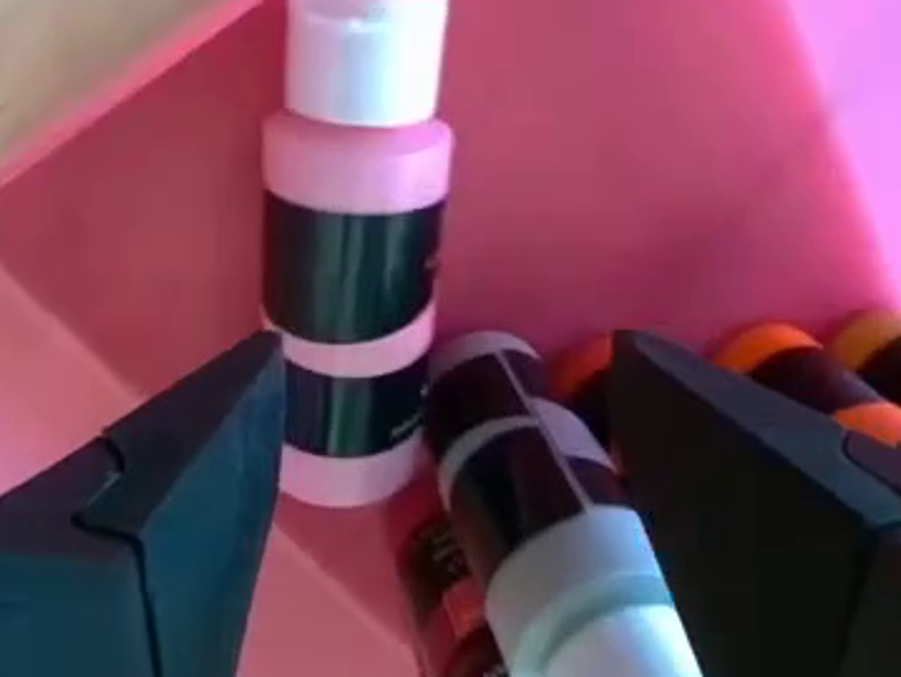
- To increase the distance from the dark bottle at <532, 529>, which vertical direction in the image should the gripper take? Format: JSON
- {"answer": "up"}
- Is rightward gripper motion going to take it away from the dark bottle at <532, 529>? Format: JSON
- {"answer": false}
- With respect to the pink bottle at <353, 240>, is the dark bottle at <532, 529> on the right or the left as seen in the photo? Format: JSON
- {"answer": "right"}
